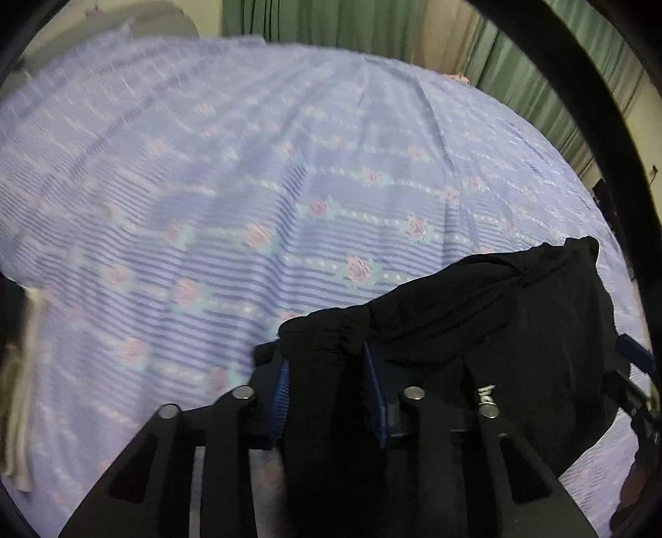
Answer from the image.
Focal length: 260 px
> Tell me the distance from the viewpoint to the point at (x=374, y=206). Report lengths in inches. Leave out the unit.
8.6
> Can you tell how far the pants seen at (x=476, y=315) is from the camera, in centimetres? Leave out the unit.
15.4
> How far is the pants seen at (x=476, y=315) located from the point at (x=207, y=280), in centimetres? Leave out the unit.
19.2
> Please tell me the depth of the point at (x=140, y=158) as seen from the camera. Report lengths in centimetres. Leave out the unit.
21.8
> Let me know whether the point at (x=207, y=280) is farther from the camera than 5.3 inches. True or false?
true
